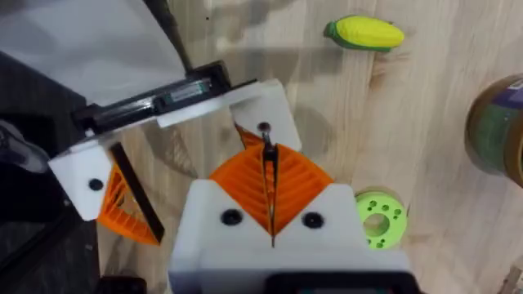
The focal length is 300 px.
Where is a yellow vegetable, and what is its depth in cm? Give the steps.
Position in the image: (364, 33)
Edges: (325, 29), (404, 36)
Apparent size = √((404 - 325)² + (36 - 29)²) = 79 px
Physical size ≈ 8.9 cm
Depth = focal length · physical size / apparent size = 300 · 8.9 / 79 = 33.8 cm
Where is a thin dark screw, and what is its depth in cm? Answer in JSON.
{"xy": [264, 128], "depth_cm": 21.5}
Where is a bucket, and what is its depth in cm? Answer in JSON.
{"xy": [498, 122], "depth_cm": 34.1}
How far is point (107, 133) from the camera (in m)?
0.22
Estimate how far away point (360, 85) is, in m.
0.38
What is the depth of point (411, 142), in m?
0.41
